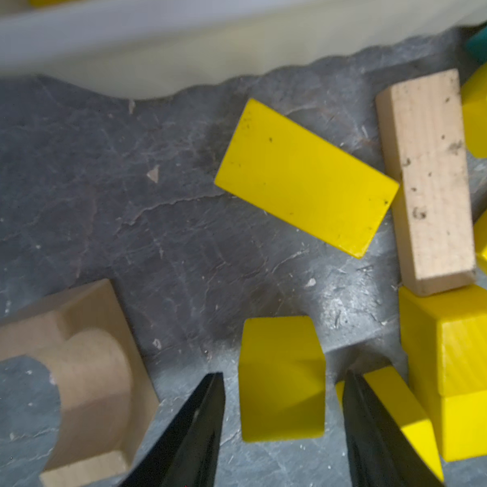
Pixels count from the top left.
Prompt: Looking at the picture, what's the actual width of the small yellow cube @ (281, 354)? I need it in millimeters.
Response: 28

Prompt: If you measured straight from the yellow rectangular block @ (284, 169) to the plain tan wooden plank @ (419, 107) with a ruler, what would you get? I need it in millimeters.
Response: 51

Prompt: depth from camera for the yellow rectangular block @ (284, 169)
I need it in millimeters.
Response: 94

Prompt: I need the length of the yellow rectangular block @ (284, 169). I need it in millimeters.
Response: 59

Prompt: I want to know how far the small yellow cube @ (281, 354) is from the camera. I need it in millimeters.
Response: 90

